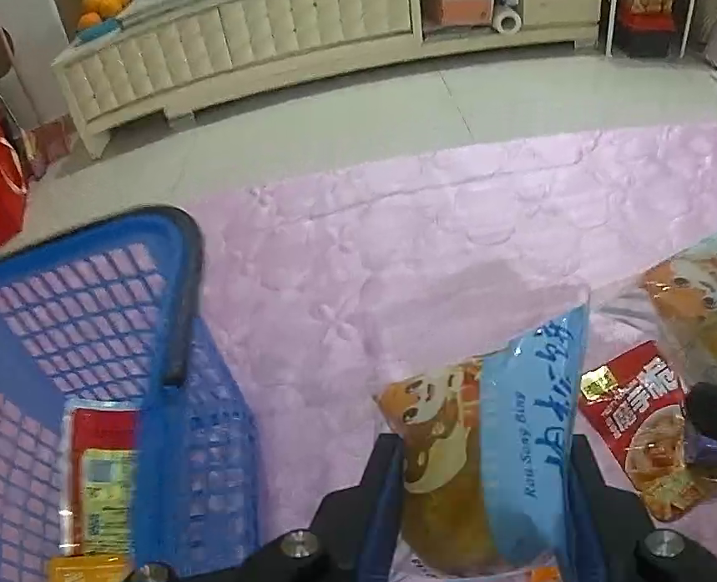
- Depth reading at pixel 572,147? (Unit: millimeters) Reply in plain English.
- 379 millimeters from the camera.
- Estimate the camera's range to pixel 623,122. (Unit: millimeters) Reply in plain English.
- Around 1135 millimeters.
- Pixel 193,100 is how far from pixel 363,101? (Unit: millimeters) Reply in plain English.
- Estimated: 539 millimeters.
